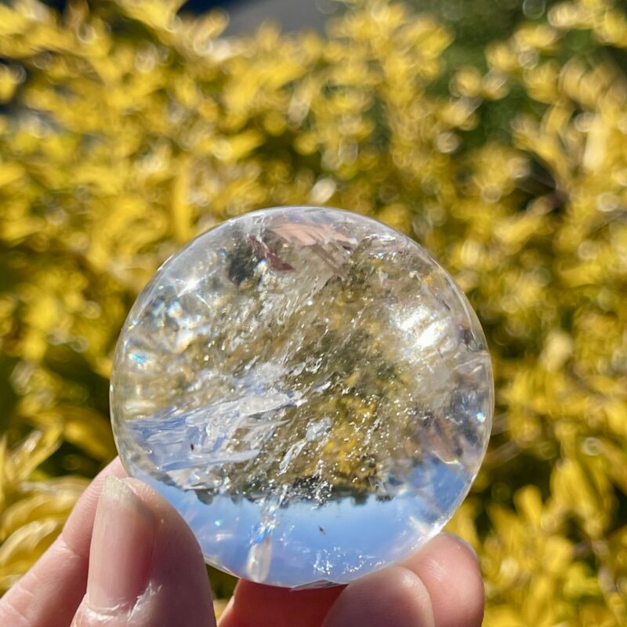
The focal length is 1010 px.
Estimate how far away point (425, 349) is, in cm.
12.2
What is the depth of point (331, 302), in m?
0.124
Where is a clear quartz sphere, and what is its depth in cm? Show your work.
Pixel: (302, 395)
Opposite edges: (161, 266), (447, 520)
Apparent size = √((447 - 161)² + (520 - 266)²) = 383 px
Physical size ≈ 4.6 cm
Distance = focal length · physical size / apparent size = 1010 · 4.6 / 383 = 12.1 cm
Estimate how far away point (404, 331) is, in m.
0.123
